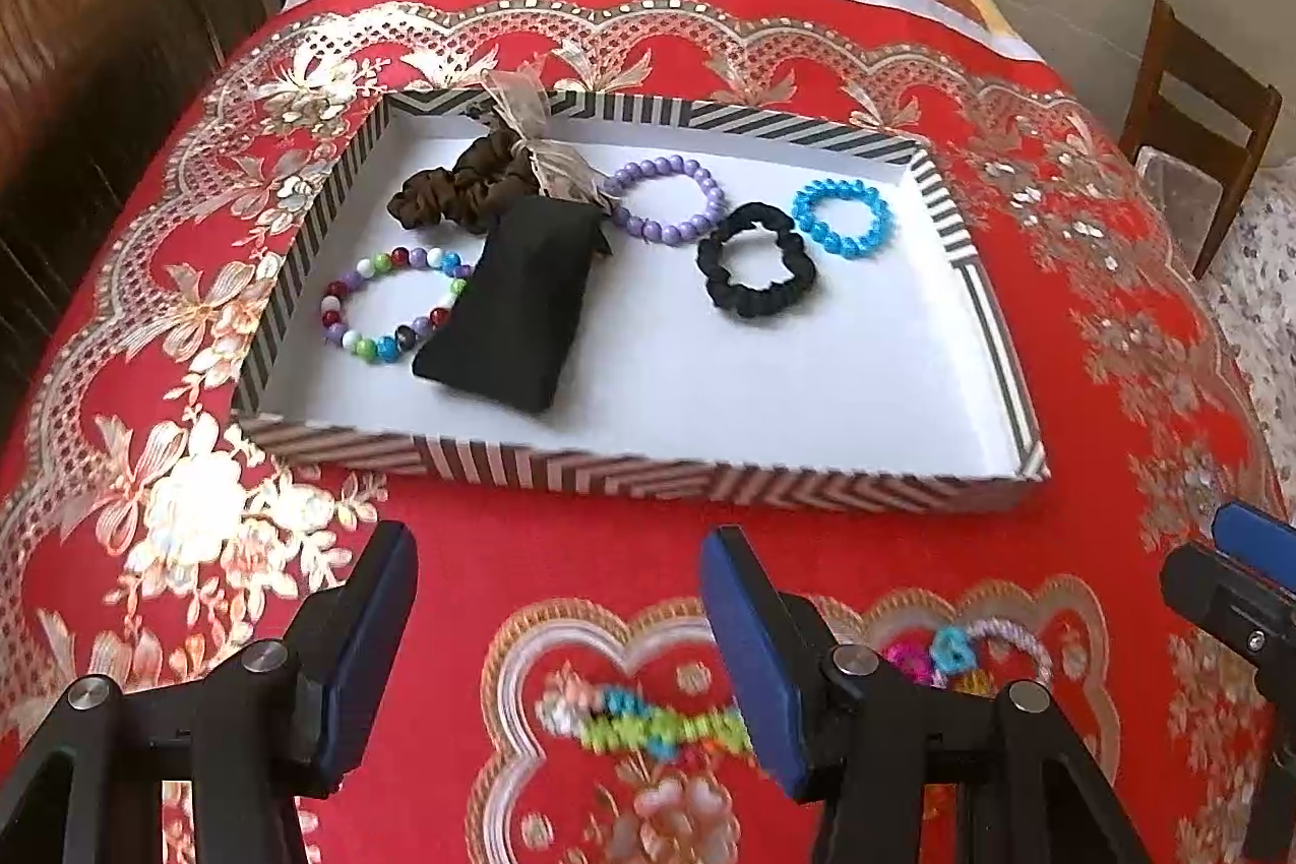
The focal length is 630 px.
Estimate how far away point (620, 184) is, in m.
0.33
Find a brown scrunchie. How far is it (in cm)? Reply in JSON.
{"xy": [493, 173], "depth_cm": 31.9}
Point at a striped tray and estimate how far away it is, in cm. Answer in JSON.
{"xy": [296, 438], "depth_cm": 22.3}
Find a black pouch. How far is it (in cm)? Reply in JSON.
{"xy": [504, 343], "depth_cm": 24.3}
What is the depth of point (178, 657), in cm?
20.1
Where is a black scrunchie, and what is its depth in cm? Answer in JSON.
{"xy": [742, 301], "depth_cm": 27.4}
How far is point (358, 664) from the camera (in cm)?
8.2
